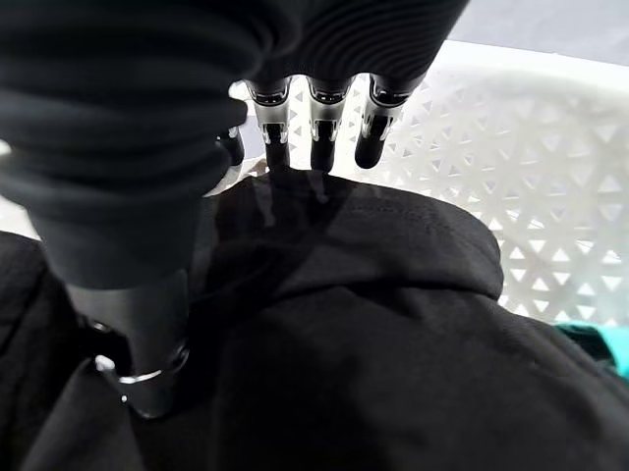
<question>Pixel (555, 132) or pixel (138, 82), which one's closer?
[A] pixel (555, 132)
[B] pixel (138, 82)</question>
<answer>[B]</answer>
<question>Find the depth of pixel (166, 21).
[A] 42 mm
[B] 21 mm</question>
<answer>[A]</answer>
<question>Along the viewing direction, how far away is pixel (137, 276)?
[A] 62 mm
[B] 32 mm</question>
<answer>[A]</answer>
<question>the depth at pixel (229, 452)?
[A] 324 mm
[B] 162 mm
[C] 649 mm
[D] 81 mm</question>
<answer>[D]</answer>
